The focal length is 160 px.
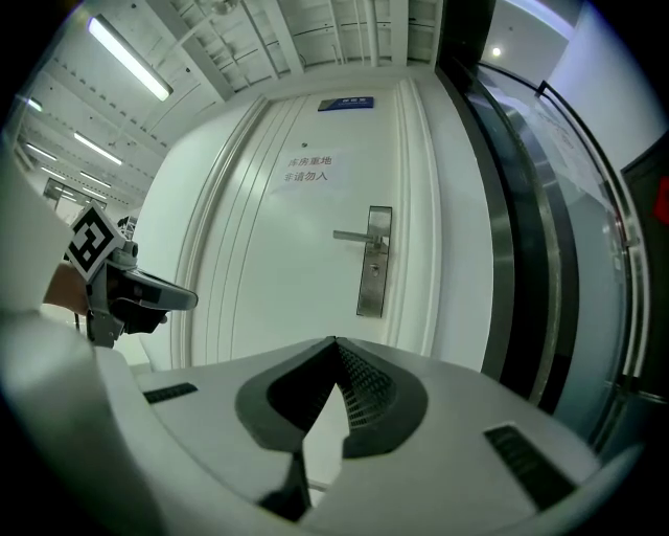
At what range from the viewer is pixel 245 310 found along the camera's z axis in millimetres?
502

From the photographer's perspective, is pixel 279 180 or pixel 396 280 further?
pixel 279 180

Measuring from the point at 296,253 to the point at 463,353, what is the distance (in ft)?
1.896

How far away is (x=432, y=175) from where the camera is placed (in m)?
0.418

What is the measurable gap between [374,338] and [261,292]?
1.268 ft

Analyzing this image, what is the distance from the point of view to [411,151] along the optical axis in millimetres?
469

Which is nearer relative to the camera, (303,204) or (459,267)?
(459,267)

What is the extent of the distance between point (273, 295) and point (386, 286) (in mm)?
354

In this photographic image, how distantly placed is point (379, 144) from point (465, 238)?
47.8 centimetres

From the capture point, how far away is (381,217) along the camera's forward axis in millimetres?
474

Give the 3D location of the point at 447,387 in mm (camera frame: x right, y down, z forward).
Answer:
(46, 51, 47)

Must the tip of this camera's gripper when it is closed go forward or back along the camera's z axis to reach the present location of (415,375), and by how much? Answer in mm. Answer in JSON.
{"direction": "back", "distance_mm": 47}

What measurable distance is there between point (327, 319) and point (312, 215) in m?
0.344

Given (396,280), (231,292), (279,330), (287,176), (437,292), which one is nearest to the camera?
(437,292)

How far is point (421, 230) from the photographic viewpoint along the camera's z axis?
40.3cm

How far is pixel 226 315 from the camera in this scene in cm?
51.3

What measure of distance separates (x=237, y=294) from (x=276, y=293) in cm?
16.9

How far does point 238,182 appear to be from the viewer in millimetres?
643

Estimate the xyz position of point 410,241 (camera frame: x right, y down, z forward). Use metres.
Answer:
(0.205, -0.063, 0.415)

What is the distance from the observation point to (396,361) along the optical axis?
72 mm

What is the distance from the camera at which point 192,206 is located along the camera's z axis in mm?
619

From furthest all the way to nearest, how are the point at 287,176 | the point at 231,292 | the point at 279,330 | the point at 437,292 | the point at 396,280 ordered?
1. the point at 287,176
2. the point at 231,292
3. the point at 279,330
4. the point at 396,280
5. the point at 437,292

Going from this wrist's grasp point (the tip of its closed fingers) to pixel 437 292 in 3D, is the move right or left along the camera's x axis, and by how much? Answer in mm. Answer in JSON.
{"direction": "right", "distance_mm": 260}

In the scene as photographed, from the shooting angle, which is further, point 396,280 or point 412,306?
point 396,280

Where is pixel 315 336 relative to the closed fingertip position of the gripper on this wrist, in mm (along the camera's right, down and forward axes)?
(-56, 161, 335)

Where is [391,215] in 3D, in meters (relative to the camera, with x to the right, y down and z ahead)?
(0.172, -0.153, 0.469)

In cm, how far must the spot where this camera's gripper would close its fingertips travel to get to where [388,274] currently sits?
36.2
